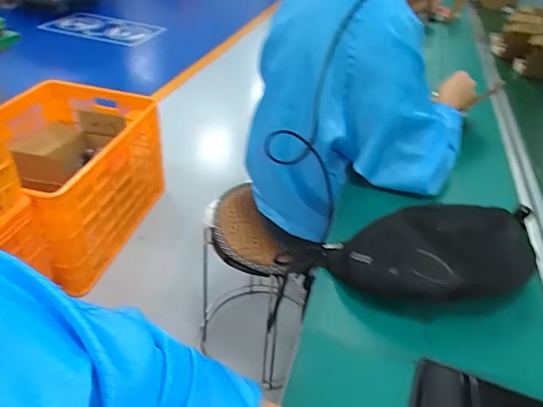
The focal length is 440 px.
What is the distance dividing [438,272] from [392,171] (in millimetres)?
210

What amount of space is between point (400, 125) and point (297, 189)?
21.6 centimetres

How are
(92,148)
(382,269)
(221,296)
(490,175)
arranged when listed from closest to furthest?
(382,269) < (490,175) < (221,296) < (92,148)

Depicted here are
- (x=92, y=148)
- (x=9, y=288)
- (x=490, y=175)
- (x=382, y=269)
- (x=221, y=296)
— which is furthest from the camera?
(x=92, y=148)

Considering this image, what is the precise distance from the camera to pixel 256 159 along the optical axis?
2.705 ft

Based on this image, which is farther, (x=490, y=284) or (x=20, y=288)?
(x=490, y=284)

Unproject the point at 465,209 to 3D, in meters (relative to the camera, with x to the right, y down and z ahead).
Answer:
(0.262, 0.008, 0.576)

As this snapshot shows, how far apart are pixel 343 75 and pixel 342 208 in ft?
0.804

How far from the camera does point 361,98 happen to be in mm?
663

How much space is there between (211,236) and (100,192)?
0.552m

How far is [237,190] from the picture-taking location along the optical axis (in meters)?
1.072

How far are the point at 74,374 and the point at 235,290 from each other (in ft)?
4.252

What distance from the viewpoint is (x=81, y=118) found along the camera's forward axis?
5.636 ft

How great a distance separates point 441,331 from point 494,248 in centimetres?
13.4

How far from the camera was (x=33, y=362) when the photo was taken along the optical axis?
0.206 meters

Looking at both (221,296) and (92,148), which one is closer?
(221,296)

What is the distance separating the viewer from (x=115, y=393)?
235mm

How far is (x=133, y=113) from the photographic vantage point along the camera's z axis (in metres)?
1.617

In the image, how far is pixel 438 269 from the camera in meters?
0.542

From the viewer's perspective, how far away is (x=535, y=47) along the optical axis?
1452 millimetres

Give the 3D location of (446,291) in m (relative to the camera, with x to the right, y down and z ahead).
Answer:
(0.218, 0.110, 0.534)

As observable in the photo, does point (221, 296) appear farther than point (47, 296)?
Yes

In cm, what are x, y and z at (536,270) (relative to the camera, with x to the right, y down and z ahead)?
(34.4, 8.7, 54.8)
